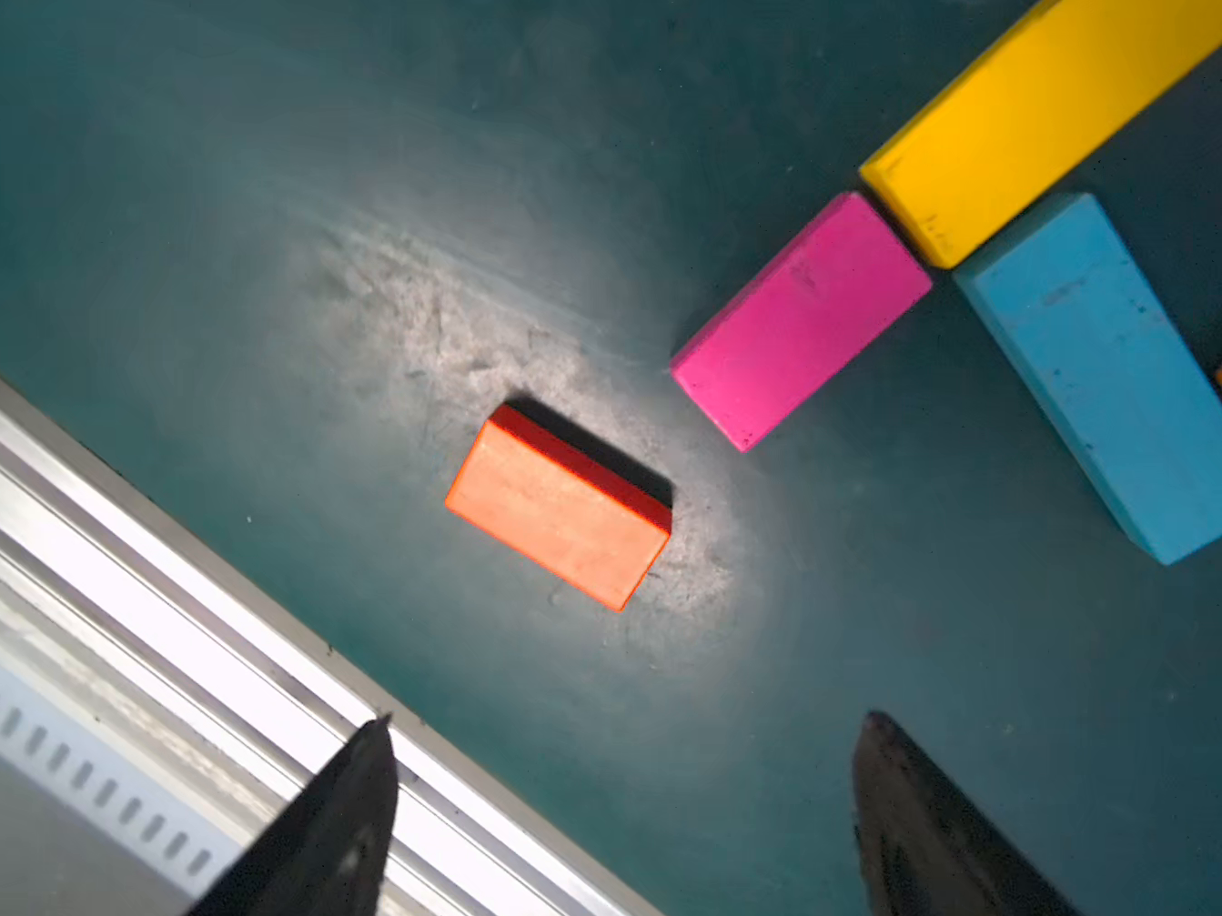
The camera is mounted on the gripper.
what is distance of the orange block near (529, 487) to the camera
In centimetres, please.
Roughly 17.3 cm from the viewpoint.
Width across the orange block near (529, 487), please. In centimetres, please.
3.2 cm or so.
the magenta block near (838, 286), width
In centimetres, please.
I'd say 3.1 cm.
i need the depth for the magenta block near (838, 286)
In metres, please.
It's about 0.150 m away.
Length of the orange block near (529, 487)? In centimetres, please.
It measures roughly 5.9 cm.
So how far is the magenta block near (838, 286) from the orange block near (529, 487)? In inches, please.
That's roughly 3.7 in.
